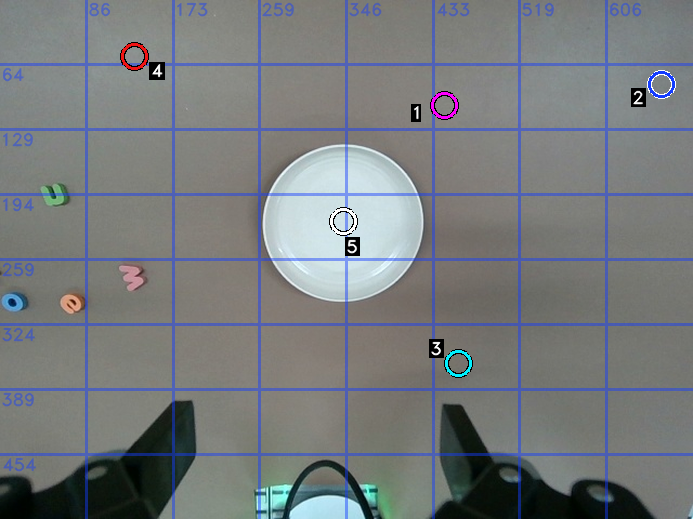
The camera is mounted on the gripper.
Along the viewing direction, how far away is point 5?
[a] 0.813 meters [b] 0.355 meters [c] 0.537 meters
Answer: c
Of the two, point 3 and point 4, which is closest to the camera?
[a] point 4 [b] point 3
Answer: a
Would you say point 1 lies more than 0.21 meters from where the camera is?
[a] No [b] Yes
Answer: b
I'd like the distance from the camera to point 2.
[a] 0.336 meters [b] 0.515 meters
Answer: b
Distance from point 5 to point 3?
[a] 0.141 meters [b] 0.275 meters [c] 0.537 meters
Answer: b
